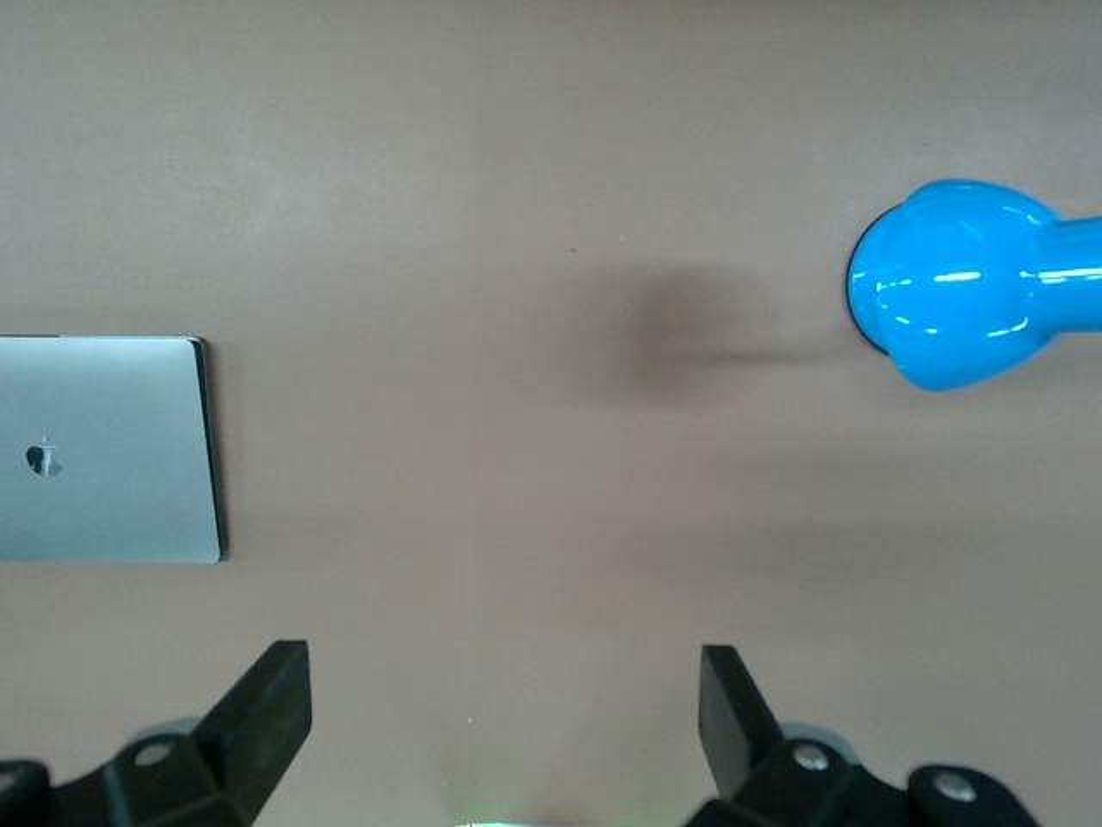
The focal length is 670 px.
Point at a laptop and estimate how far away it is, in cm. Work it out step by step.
Pixel: (109, 481)
Endpoints: (111, 336), (111, 560)
Size in pixels = 560 - 336 = 224 px
Real size ≈ 21.2 cm
Depth = focal length · real size / size in pixels = 670 · 21.2 / 224 = 63.4 cm
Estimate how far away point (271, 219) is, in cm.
57.4
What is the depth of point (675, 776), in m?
0.677
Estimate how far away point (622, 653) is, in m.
0.651
